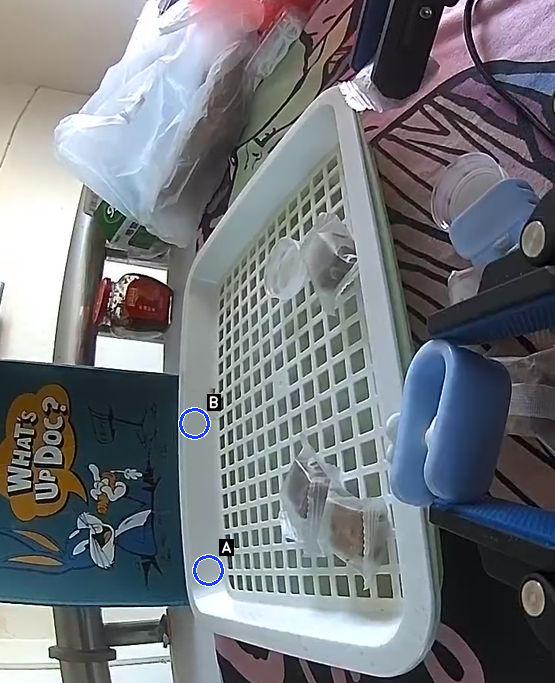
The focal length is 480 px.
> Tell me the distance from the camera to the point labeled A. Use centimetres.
Close to 33.7 centimeters.
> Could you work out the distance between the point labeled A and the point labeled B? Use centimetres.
Estimated: 12.1 centimeters.
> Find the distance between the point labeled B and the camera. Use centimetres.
Around 38.8 centimeters.
